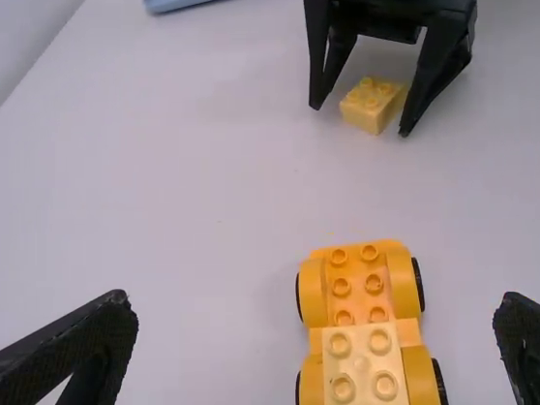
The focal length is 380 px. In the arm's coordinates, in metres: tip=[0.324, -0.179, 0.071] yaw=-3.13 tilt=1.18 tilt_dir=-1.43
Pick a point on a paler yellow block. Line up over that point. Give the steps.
Paler yellow block: pixel (363, 364)
Where the gripper would land: (364, 376)
Error right in the picture ≈ 0.000 m
Error up in the picture ≈ 0.004 m
Picture right, in the arm's axes = (cos(yaw), sin(yaw)) = (cos(-3.13), sin(-3.13)) = (-1.000, -0.012)
Picture up, in the arm's axes = (-sin(yaw), cos(yaw)) = (0.012, -1.000)
Move = error right * picture right + error up * picture up = 0.000 * (-1.000, -0.012) + 0.004 * (0.012, -1.000) = (0.000, -0.004) m
Target = tip + move = (0.324, -0.179) + (0.000, -0.004) = (0.324, -0.183) m
Length of the move = sqrt(0.000^2 + (-0.004)^2) = 0.004 m
Lined up before the move (within 0.02 m)? 0.004 < 0.02, so yes
